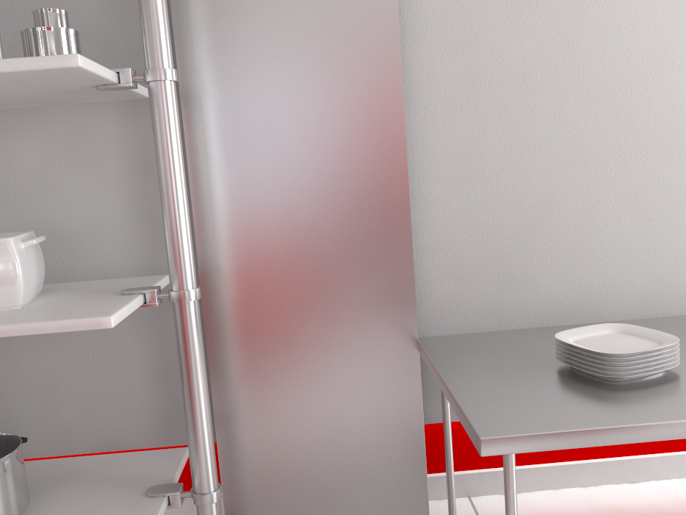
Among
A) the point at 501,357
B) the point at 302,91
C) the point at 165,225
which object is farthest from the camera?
the point at 302,91

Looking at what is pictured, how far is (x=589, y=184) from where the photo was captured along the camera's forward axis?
189 centimetres

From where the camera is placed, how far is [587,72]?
6.06 ft

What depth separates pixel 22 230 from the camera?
1.83 metres

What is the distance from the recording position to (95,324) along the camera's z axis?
4.24 feet

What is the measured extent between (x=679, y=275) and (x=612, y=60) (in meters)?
0.66

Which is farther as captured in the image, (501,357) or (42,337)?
(42,337)

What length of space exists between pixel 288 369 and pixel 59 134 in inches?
36.1

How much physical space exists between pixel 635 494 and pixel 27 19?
241cm

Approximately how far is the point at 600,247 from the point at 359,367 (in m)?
0.79

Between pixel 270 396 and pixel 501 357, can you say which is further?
pixel 270 396

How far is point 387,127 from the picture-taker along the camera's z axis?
177 centimetres

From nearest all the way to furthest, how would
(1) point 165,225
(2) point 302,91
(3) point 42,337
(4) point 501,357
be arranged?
(1) point 165,225
(4) point 501,357
(2) point 302,91
(3) point 42,337

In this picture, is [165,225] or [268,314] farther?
[268,314]

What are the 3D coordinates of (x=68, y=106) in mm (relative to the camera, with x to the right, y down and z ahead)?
(-759, -419, 1792)

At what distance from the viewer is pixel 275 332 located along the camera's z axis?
1832mm

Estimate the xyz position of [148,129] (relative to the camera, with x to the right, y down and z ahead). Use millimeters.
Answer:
(-543, -357, 1811)

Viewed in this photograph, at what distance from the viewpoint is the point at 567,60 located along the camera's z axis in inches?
72.5

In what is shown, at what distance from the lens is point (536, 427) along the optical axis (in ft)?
3.93

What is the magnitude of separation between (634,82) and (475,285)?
727 mm

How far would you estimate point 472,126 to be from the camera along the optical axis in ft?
6.08

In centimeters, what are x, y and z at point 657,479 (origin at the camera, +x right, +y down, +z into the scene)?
(112, 79, 233)

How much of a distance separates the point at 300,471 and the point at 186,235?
803 millimetres
